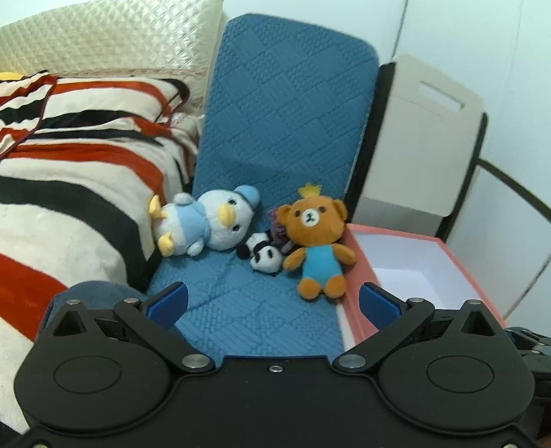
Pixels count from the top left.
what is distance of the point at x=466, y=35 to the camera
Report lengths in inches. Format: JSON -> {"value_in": 23.8}
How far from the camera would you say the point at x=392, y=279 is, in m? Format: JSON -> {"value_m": 0.655}
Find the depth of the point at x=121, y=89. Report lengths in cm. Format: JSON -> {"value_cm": 66.1}
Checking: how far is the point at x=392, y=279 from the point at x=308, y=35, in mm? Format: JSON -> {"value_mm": 630}
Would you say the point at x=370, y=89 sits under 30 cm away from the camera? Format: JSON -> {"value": false}
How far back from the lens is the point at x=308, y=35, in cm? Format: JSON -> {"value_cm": 48.1}
